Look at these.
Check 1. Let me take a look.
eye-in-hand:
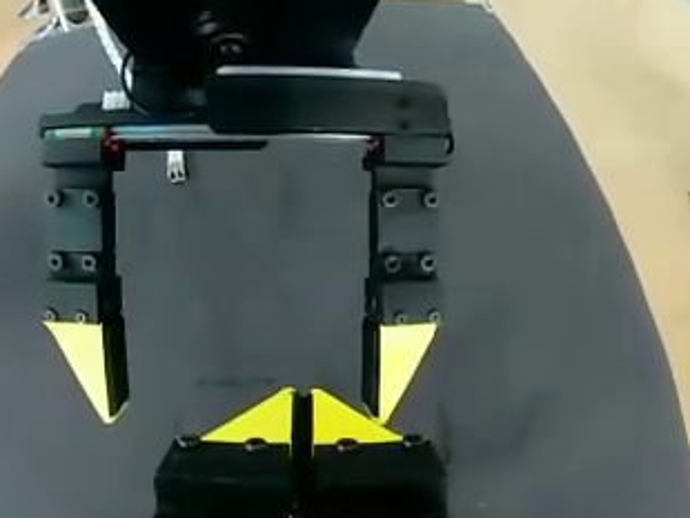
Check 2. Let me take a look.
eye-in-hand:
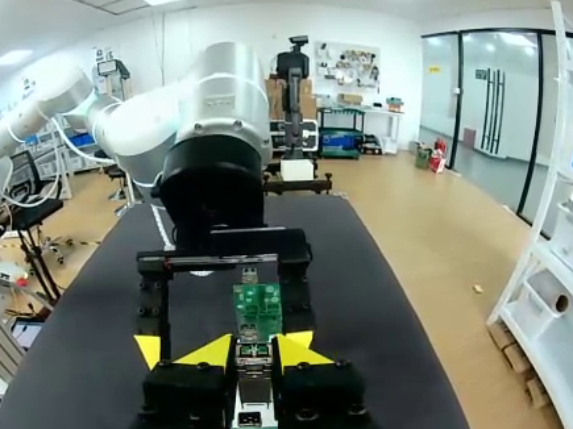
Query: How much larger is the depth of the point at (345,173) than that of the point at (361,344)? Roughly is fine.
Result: Approx. 302 cm.
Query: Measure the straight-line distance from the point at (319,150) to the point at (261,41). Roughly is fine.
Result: Approx. 190 cm.
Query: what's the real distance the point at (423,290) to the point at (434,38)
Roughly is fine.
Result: Approx. 442 cm.
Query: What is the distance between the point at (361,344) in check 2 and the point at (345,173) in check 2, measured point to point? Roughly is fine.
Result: Approx. 317 cm.
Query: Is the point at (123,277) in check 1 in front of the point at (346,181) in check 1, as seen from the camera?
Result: Yes.
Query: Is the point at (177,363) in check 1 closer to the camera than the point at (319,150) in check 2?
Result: Yes.
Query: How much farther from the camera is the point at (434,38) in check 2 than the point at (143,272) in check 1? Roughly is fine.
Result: 326 cm.
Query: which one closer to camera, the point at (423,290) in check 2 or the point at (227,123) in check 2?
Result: The point at (227,123) in check 2.
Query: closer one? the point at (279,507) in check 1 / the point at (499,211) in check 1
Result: The point at (279,507) in check 1.
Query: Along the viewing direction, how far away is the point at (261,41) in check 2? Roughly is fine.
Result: Approx. 358 cm.
